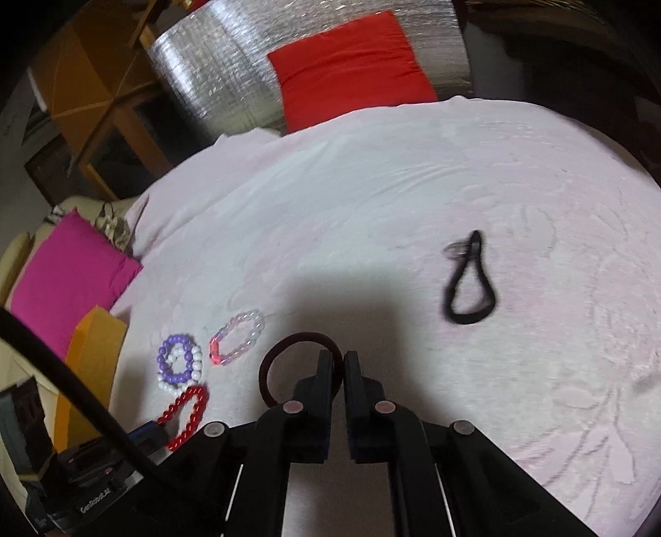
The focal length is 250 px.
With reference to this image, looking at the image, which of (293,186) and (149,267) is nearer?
(293,186)

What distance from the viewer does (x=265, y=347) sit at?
0.593 feet

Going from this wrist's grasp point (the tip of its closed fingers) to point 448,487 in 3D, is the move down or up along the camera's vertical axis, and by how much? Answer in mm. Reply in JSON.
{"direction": "down", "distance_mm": 22}

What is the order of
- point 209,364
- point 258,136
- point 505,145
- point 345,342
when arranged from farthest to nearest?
point 258,136
point 505,145
point 209,364
point 345,342

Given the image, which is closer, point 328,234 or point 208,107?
point 328,234

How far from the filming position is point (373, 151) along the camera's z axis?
0.983 ft

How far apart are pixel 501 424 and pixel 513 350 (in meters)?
0.042

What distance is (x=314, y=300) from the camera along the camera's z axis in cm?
18.8

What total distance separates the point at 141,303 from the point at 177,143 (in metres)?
0.731

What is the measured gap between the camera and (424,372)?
130mm

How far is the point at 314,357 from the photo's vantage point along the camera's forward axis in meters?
0.161

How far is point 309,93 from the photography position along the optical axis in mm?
506

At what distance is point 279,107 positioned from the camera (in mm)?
696

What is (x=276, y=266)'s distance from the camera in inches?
8.90

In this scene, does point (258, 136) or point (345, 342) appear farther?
point (258, 136)

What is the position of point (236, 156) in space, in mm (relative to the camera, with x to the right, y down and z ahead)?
(-197, -274, 436)

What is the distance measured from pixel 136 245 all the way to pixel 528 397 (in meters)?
0.747

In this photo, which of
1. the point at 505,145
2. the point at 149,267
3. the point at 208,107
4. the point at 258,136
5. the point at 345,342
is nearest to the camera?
the point at 345,342

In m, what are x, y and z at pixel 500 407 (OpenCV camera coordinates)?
(0.086, 0.060, 0.102)

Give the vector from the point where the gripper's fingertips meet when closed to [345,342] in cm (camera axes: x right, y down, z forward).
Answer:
(0.6, -0.4, 3.0)

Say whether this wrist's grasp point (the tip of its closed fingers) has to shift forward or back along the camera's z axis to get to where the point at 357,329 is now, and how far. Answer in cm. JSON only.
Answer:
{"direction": "forward", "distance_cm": 3.2}

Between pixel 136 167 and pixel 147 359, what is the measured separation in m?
0.840

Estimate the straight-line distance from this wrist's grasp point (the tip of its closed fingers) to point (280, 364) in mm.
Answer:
56

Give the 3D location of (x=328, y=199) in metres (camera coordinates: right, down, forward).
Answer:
(-0.006, -0.098, 0.259)

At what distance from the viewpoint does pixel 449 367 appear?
0.126 meters

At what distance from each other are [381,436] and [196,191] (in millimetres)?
542

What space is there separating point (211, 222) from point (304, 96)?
1.429ft
